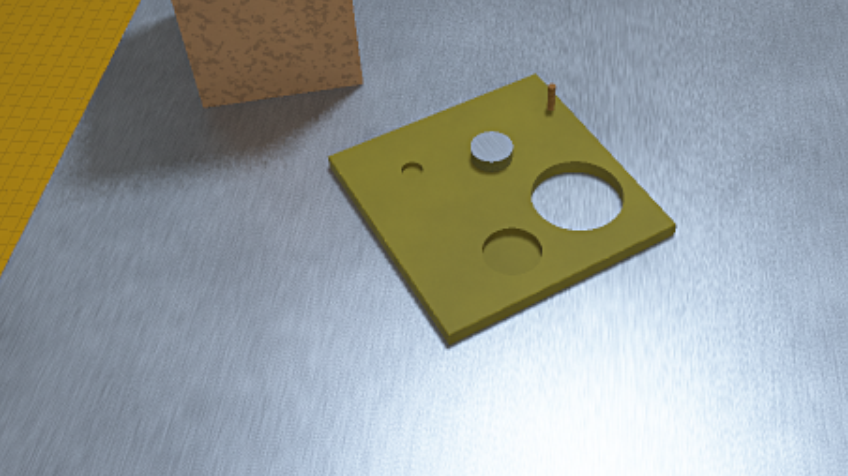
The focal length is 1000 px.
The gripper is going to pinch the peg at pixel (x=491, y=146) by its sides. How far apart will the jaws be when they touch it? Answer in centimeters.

2.3 centimeters

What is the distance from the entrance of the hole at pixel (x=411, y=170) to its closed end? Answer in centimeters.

0.4 centimeters

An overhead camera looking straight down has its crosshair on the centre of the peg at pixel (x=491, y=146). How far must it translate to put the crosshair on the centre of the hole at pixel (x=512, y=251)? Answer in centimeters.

6.6 centimeters

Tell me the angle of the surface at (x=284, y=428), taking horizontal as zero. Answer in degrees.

0 deg

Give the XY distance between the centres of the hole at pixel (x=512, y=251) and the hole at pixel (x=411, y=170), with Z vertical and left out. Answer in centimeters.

7.7 centimeters

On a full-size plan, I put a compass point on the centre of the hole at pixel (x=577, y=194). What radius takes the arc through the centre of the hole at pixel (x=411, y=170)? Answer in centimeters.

9.0 centimeters

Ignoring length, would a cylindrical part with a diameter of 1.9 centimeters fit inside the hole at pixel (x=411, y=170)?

no

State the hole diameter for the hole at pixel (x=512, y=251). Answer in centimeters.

3.0 centimeters

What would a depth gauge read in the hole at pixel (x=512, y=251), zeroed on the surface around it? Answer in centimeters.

0.5 centimeters

